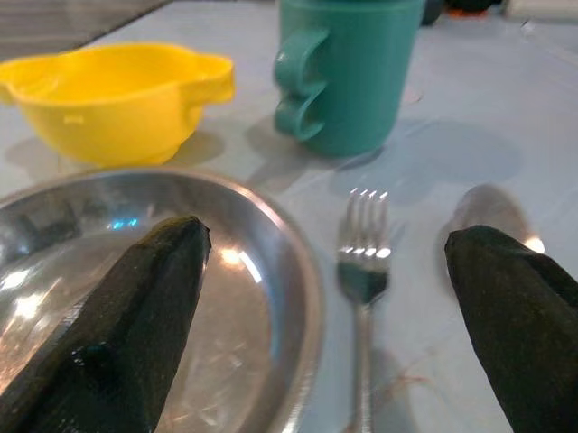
which is nearer, pixel (98, 82) or pixel (416, 253)
=> pixel (416, 253)
Checking: how far is the fork @ (363, 262) from my camera right now, in centimeters? Just the number. Don't guess: give "none" if it isn't shown.
=> 16.6
what depth is pixel (536, 412) at
(Unit: centimeters) Just the number.
=> 6.7
